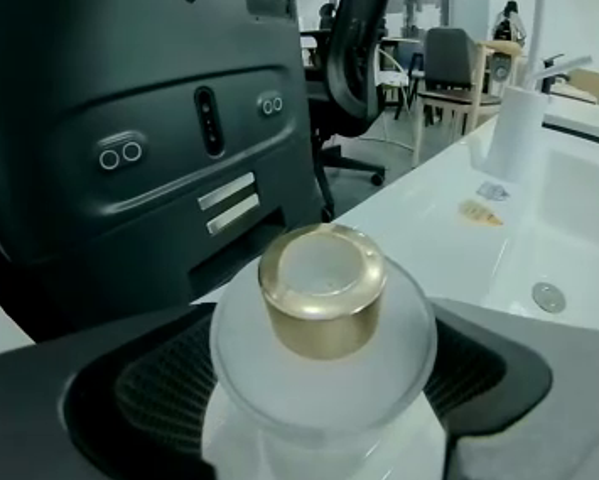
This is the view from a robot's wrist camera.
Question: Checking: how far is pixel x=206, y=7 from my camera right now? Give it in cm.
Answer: ~21.7 centimetres

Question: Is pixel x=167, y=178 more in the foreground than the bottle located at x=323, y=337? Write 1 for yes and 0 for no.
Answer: 0

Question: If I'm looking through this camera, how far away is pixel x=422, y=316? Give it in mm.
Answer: ~69 millimetres

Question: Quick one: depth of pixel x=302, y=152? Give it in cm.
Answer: ~48.5 centimetres

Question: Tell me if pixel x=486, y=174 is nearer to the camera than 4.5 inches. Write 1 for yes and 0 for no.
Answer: 0

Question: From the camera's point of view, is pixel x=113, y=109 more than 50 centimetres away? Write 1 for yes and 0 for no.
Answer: 0

